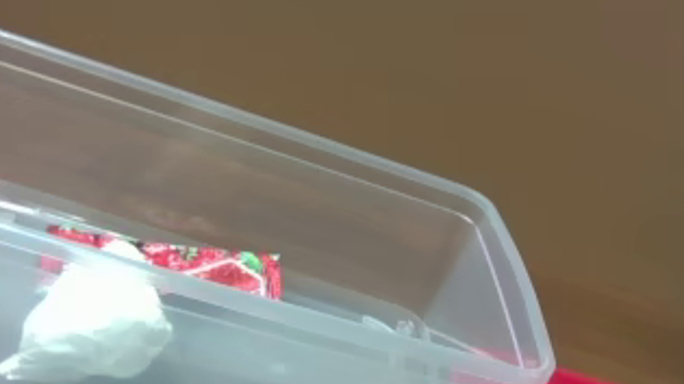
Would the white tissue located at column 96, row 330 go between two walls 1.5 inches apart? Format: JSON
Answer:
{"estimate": false}
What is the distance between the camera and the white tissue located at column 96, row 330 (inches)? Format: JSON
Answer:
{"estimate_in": 10.1}
